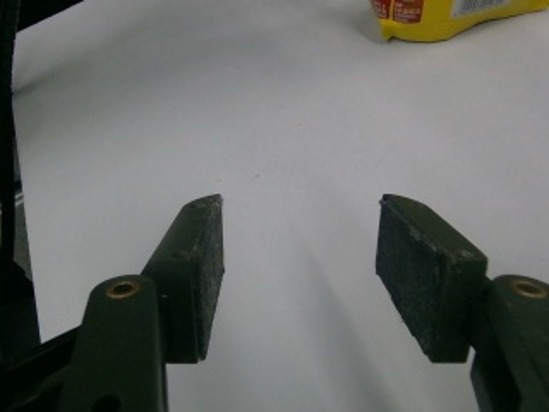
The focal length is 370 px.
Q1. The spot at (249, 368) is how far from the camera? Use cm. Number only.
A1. 15.3

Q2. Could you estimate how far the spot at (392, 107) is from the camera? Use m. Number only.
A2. 0.208

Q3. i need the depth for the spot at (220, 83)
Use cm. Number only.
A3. 24.7

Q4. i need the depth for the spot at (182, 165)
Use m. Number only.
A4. 0.217

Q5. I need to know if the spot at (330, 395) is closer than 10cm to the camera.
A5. no

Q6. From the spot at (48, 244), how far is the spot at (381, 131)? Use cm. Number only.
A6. 19.5

